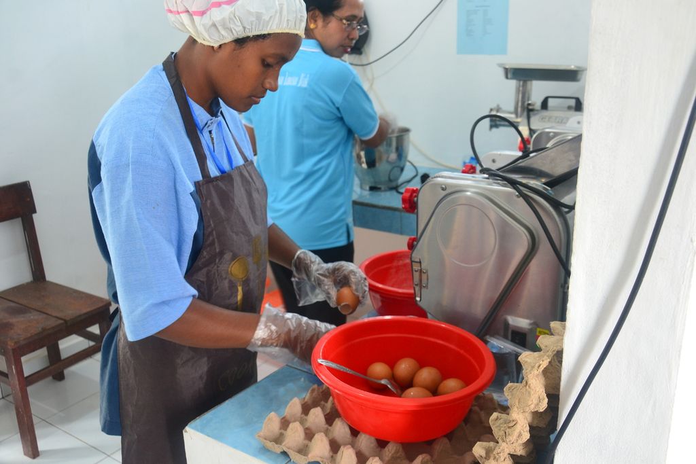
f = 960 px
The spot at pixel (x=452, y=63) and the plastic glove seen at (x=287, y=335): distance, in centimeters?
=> I'd say 187.4 centimeters.
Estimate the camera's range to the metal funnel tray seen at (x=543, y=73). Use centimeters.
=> The metal funnel tray seen at (x=543, y=73) sits about 293.6 centimeters away.
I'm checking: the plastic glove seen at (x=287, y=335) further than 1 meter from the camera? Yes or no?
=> Yes
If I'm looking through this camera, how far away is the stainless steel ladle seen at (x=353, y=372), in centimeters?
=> It's 178.0 centimeters away.
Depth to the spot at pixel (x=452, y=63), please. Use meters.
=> That's 3.541 meters.
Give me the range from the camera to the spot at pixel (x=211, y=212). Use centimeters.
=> Roughly 190.3 centimeters.
